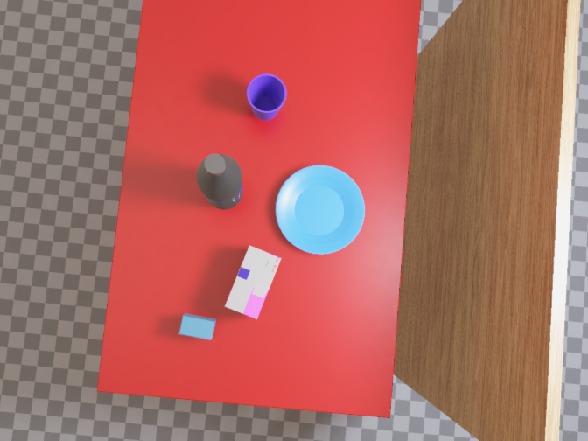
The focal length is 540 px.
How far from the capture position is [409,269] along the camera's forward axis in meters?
1.575

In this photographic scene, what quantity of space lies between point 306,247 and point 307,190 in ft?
0.379

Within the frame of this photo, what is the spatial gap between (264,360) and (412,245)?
2.183 feet

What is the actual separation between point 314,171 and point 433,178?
1.558ft

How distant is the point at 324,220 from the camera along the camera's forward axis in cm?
109.5

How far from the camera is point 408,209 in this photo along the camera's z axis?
1.644 metres

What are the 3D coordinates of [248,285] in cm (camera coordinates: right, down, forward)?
(-8.5, 12.0, 100.4)

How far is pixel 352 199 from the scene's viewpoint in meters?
1.095

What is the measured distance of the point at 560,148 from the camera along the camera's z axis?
33.70 inches

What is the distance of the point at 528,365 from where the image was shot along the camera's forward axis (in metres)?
0.886

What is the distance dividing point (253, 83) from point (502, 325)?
24.68 inches

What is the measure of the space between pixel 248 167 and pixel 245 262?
20.6 centimetres

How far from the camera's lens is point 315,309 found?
108.4 cm

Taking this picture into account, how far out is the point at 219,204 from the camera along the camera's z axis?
0.985m

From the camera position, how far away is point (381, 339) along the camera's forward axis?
1.090 metres

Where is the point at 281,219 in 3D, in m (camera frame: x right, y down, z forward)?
(-0.025, -0.003, 1.075)

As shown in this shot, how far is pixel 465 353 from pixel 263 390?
1.369 ft

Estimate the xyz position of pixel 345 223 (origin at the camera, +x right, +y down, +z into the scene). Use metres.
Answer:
(0.102, 0.006, 1.095)

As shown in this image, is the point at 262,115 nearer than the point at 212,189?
No
